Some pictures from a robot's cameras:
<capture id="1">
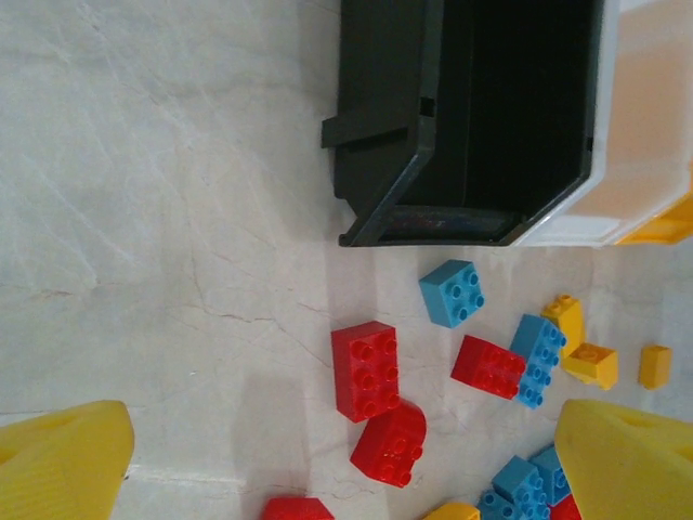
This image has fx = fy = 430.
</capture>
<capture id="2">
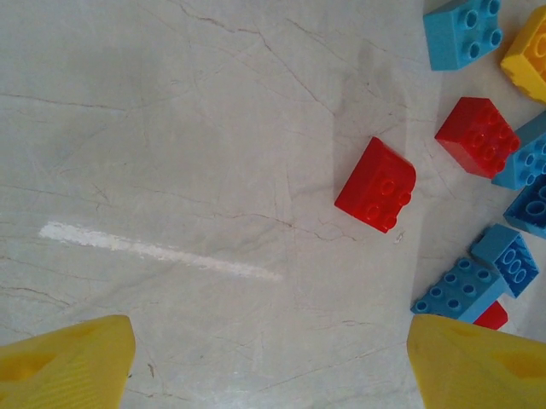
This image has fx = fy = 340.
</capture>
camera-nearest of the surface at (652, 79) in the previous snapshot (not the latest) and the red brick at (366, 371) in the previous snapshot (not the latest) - the red brick at (366, 371) in the previous snapshot (not the latest)
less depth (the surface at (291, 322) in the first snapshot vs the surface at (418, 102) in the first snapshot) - the surface at (418, 102) in the first snapshot
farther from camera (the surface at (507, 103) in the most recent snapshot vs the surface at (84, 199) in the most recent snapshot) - the surface at (507, 103) in the most recent snapshot
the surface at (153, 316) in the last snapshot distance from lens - 184 millimeters
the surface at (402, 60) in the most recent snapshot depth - 190 millimeters
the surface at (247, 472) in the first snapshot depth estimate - 220 millimeters
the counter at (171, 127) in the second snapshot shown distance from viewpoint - 155 millimeters
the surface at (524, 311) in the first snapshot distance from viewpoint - 331 millimeters
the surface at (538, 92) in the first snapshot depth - 237 millimeters
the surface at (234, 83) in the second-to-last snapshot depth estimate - 197 millimeters
